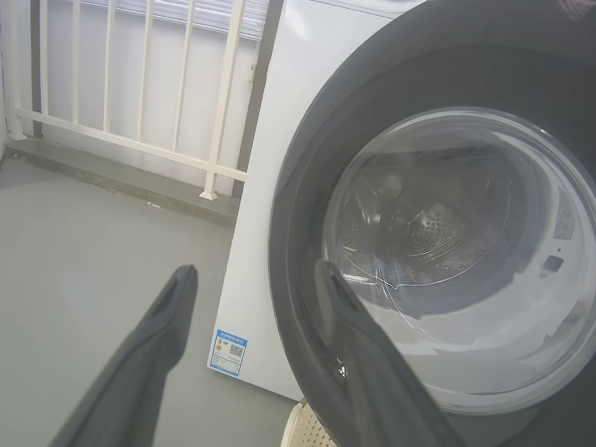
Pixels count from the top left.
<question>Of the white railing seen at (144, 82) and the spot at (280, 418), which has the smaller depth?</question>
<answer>The spot at (280, 418) is closer.</answer>
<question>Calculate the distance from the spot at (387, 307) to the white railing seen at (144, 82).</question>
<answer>I get 113.9 cm.</answer>
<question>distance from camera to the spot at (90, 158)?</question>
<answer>It's roughly 127.2 cm from the lens.</answer>
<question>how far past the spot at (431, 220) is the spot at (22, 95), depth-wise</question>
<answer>Depth difference is 69.0 cm.</answer>
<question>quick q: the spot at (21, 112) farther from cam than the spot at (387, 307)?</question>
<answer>yes</answer>
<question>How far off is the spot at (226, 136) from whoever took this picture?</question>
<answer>114.7 cm from the camera.</answer>
